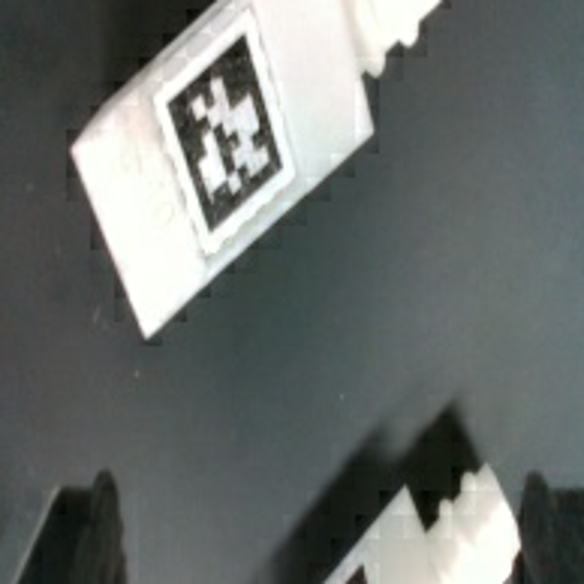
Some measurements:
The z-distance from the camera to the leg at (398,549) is 166 mm.
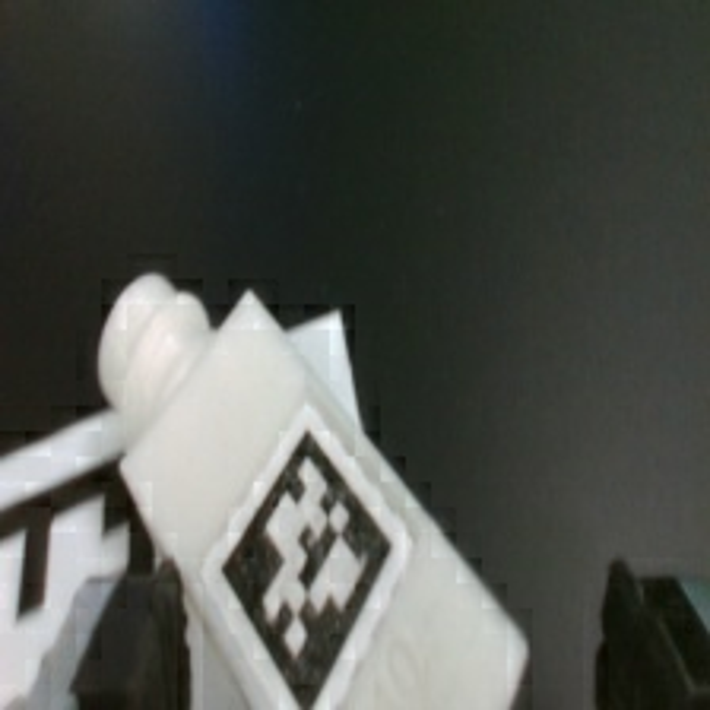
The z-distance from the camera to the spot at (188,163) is 163 mm.
